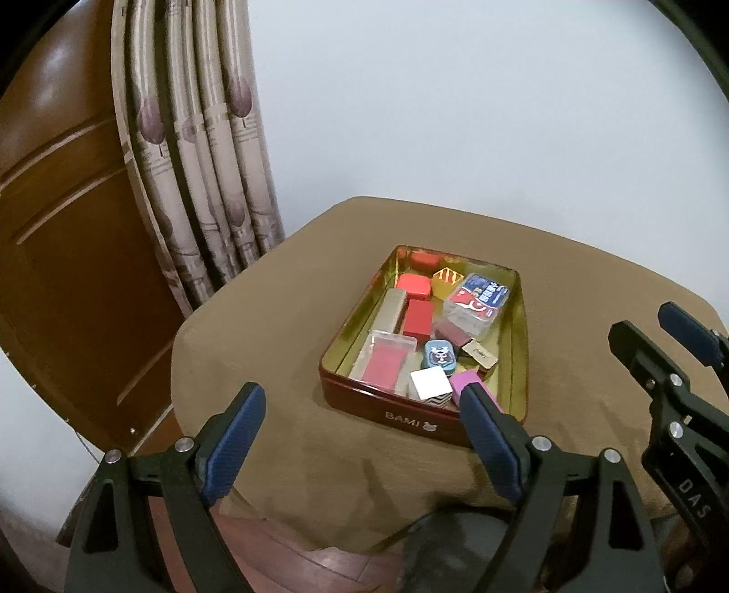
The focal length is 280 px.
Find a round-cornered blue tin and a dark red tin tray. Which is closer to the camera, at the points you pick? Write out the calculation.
Round-cornered blue tin: at (439, 355), depth ≈ 25.8 cm
Dark red tin tray: at (392, 413), depth ≈ 20.7 cm
Compare the depths: 20.7 < 25.8
Answer: dark red tin tray
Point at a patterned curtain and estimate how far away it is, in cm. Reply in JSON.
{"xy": [196, 159], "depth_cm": 57.4}
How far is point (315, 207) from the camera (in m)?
0.832
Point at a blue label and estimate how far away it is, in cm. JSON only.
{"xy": [476, 299], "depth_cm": 30.3}
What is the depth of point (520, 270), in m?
0.425
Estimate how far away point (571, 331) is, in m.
0.306
